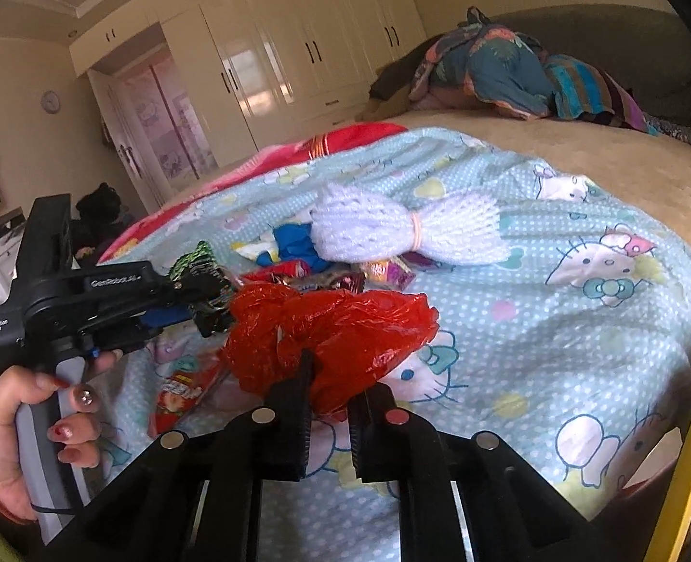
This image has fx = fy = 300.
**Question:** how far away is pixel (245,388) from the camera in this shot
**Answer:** 136 millimetres

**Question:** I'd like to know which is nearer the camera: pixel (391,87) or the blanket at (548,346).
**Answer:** the blanket at (548,346)

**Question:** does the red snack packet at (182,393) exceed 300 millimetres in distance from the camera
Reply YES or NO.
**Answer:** NO

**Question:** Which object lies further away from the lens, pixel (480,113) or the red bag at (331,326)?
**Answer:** pixel (480,113)

